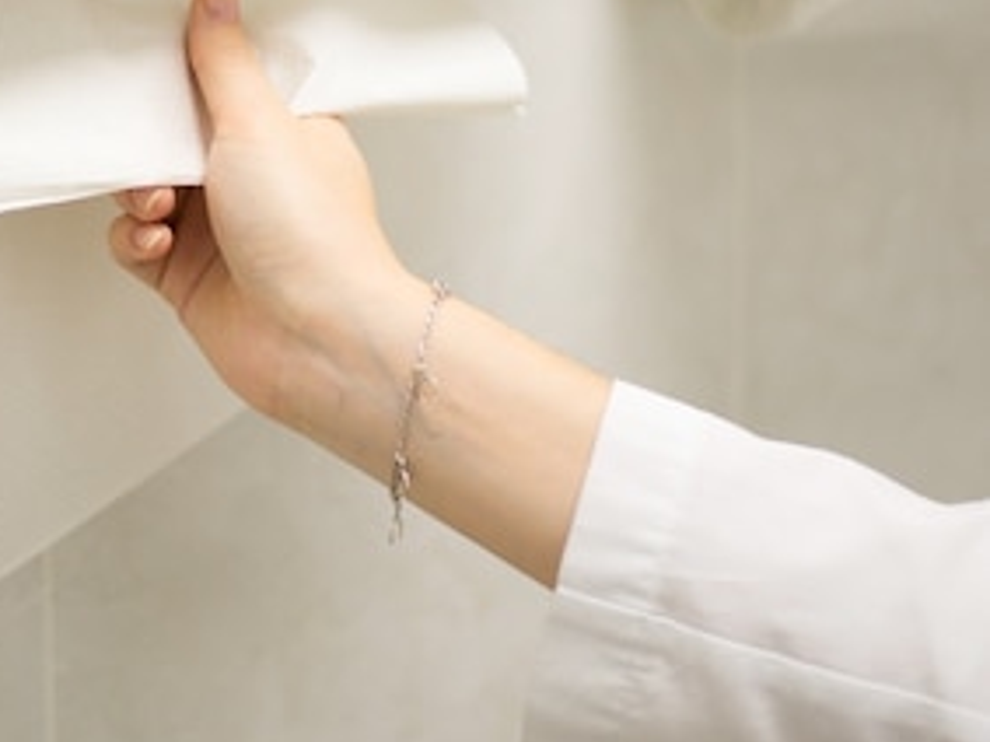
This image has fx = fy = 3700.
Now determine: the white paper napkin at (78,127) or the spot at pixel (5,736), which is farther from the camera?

the spot at pixel (5,736)

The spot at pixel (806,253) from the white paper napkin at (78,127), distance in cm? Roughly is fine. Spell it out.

forty-one centimetres

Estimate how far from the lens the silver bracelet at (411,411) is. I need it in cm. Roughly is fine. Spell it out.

one hundred eleven centimetres

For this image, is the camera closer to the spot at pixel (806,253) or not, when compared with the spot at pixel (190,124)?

no

